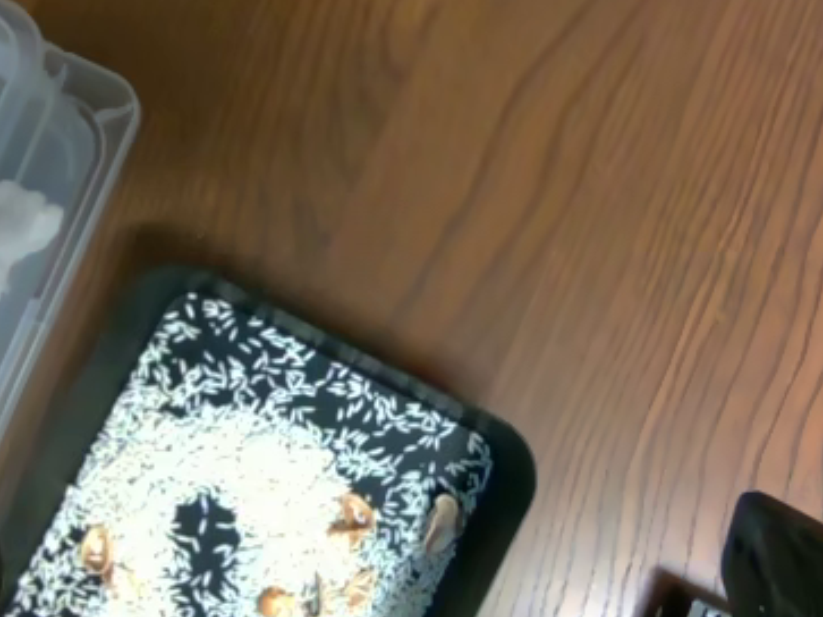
Fingertips to the black tray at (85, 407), what's the distance (cm)? Number only.

26.7

